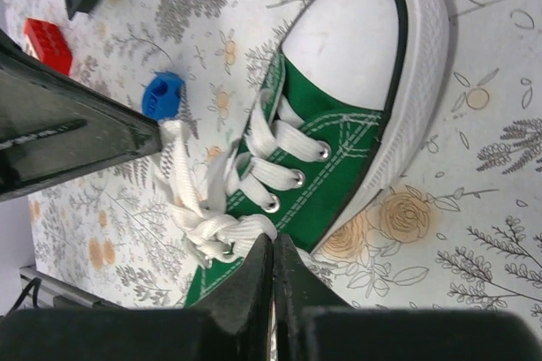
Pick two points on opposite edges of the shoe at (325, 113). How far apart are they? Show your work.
True size ≈ 14.8 cm
Edge pixels: (184, 232), (446, 13)
Size in pixels = sqrt((446 - 184)^2 + (232 - 13)^2) = 341 px
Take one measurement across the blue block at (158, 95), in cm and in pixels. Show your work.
True size ≈ 3.1 cm
Edge pixels: (145, 92), (180, 100)
Size in pixels = sqrt((180 - 145)^2 + (100 - 92)^2) = 36 px
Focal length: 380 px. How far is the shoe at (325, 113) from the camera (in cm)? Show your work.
Distance = focal length * true size / size in pixels = 380 * 14.8 / 341 = 16.5 cm
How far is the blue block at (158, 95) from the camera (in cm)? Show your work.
Distance = focal length * true size / size in pixels = 380 * 3.1 / 36 = 32.7 cm
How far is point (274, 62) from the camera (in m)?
0.198
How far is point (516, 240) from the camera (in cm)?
16.3
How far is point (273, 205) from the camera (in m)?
0.183
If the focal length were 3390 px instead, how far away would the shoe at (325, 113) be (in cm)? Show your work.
Distance = focal length * true size / size in pixels = 3390 * 14.8 / 341 = 147.1 cm
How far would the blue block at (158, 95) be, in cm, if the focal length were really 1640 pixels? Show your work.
Distance = focal length * true size / size in pixels = 1640 * 3.1 / 36 = 141.2 cm
